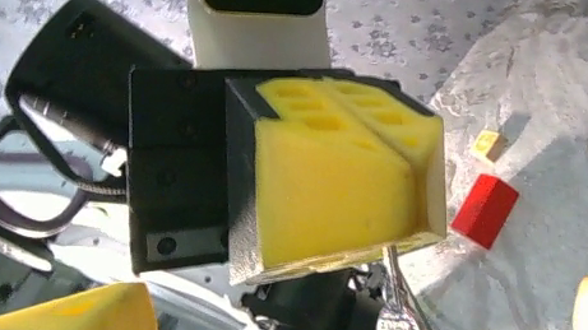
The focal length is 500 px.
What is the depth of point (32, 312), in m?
0.078
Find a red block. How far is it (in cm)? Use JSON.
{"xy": [487, 207], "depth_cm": 44.5}
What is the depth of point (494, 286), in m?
0.418
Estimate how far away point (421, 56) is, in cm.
74.3
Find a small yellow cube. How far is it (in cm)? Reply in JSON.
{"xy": [490, 145], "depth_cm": 51.2}
